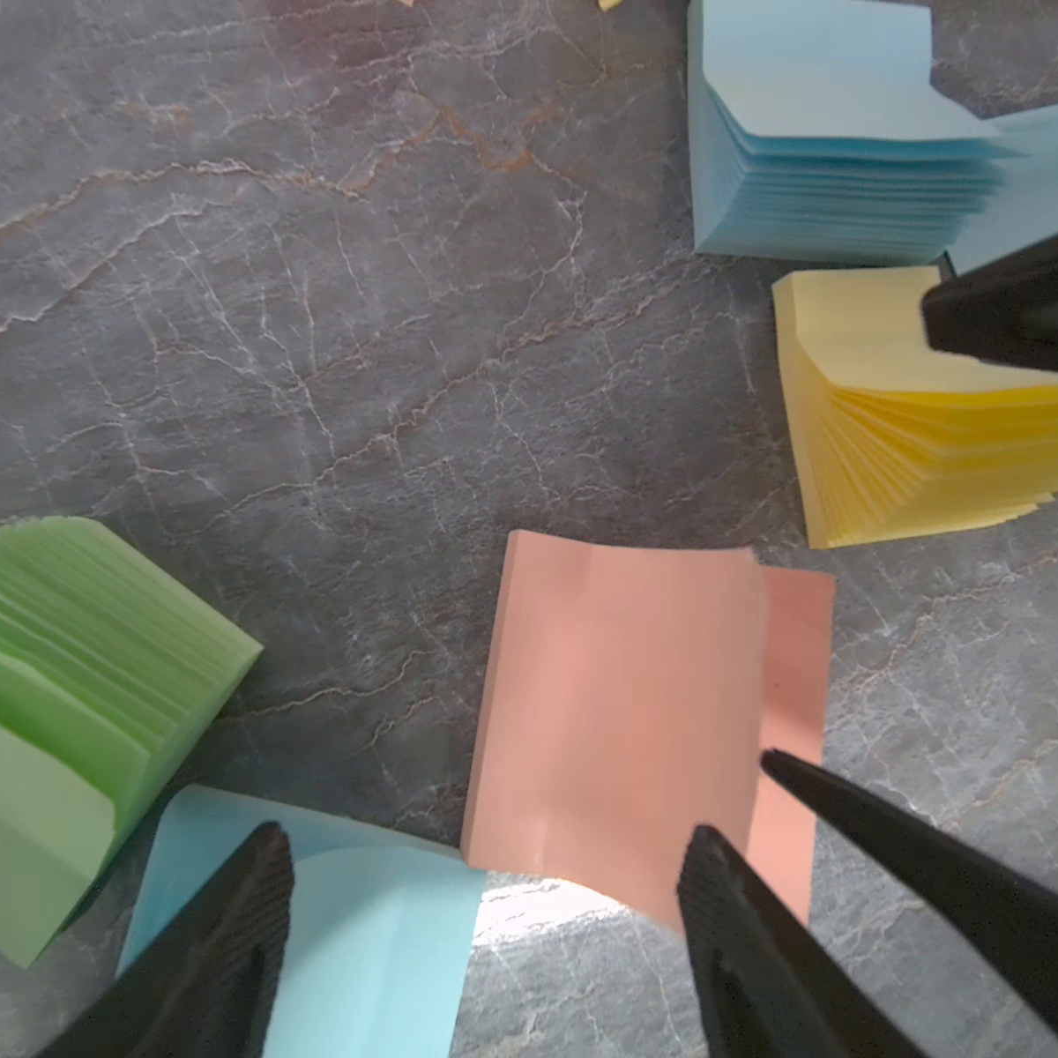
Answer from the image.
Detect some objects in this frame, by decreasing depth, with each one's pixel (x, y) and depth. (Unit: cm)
blue sticky note pad: [819, 130]; 15.2 cm
blue sticky note pad: [379, 944]; 13.2 cm

